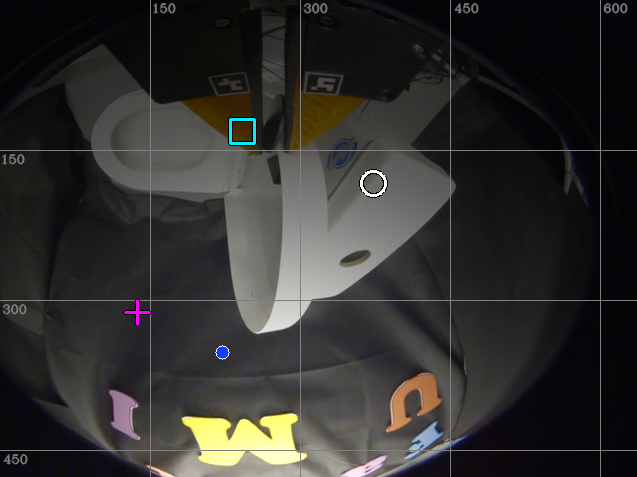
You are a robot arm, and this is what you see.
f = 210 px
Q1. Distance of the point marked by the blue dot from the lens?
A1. 25.0 inches

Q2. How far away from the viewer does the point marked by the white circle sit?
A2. 7.6 inches

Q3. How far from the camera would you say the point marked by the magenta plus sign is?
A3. 23.5 inches

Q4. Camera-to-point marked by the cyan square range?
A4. 4.0 inches

